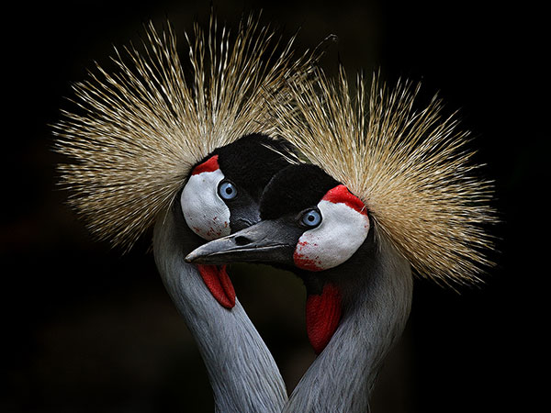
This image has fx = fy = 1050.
[request] What's the range from the camera to the grey crowned crane at <365, 225> in cm? Format: JSON
[reply] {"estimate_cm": 56}
